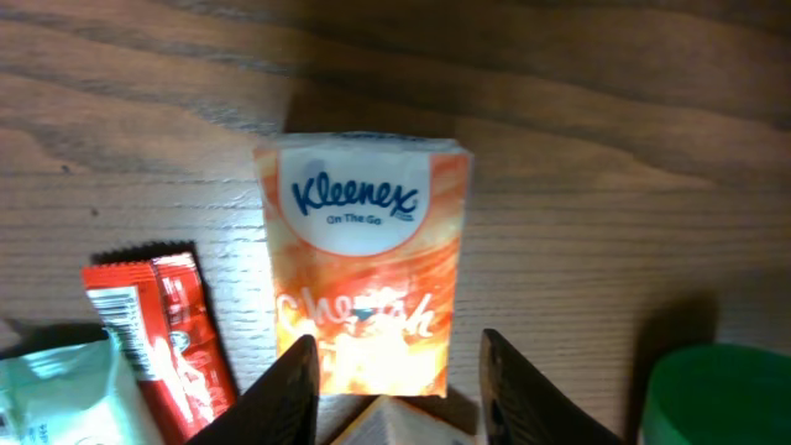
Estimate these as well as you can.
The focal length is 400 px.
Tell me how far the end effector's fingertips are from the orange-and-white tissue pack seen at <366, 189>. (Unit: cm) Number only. 4.3
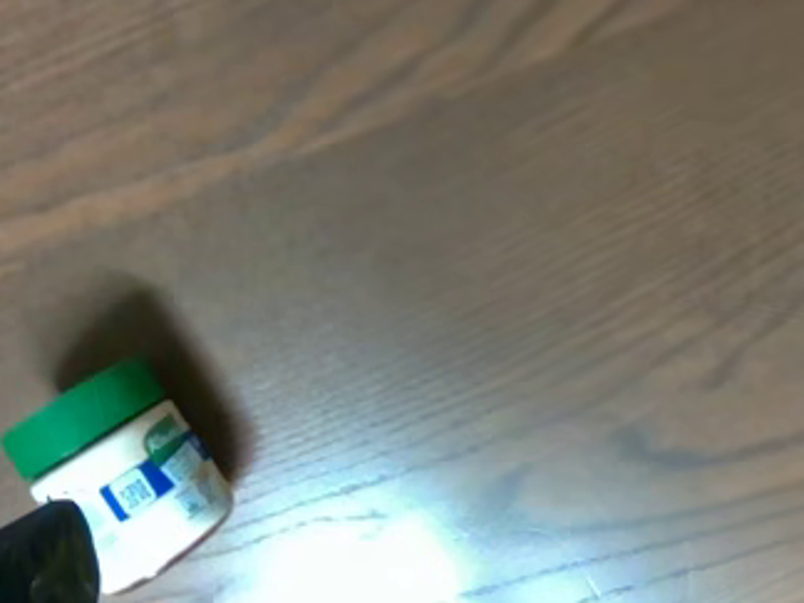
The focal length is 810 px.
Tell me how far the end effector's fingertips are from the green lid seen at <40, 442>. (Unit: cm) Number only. 29.4
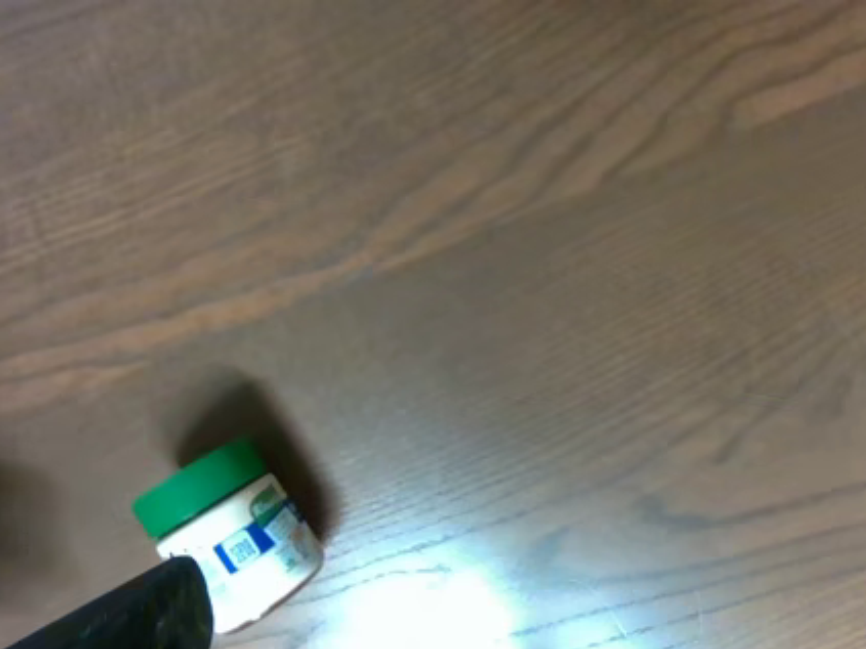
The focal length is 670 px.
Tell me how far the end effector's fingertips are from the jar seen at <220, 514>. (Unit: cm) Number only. 27.6
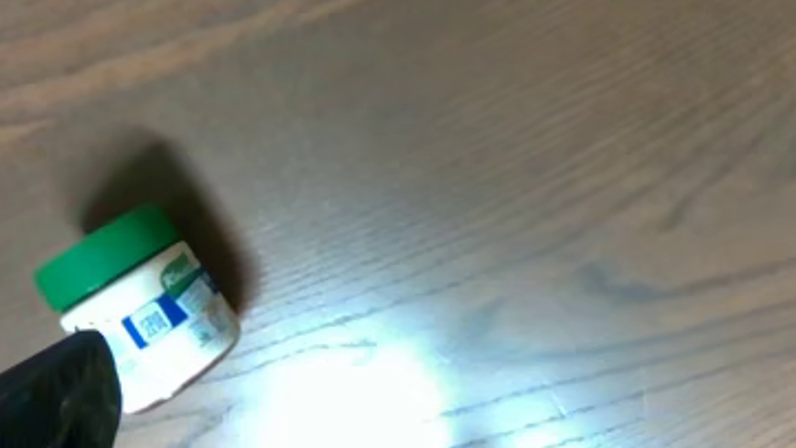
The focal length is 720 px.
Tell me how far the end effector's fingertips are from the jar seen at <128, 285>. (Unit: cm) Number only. 27.6
